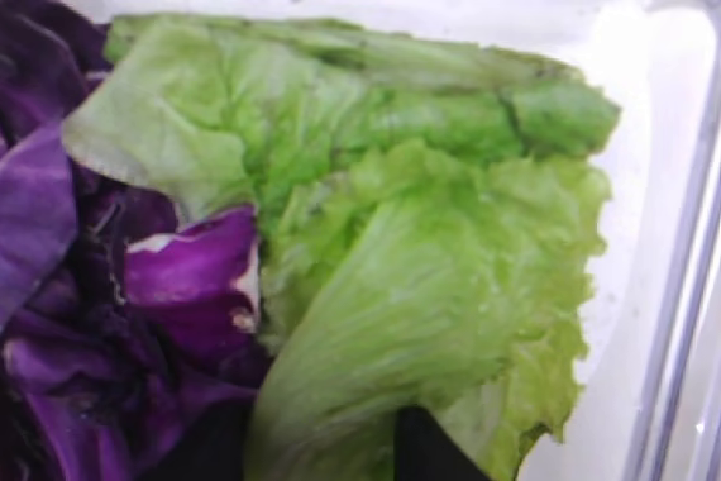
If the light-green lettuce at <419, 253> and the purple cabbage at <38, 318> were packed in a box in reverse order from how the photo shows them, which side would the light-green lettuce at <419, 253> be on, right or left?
left
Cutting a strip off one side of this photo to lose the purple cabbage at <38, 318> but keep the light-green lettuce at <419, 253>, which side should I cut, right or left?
left
